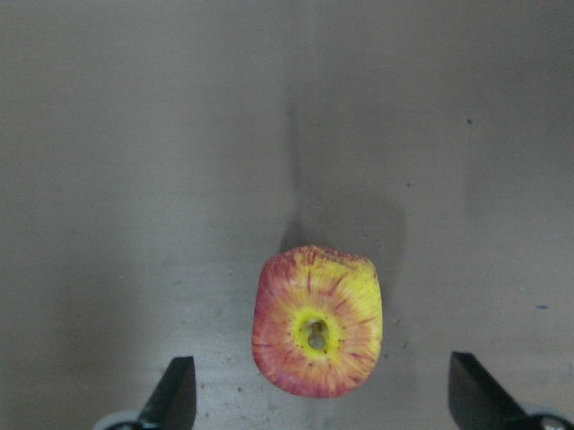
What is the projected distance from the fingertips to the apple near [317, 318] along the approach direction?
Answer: 0.017 meters
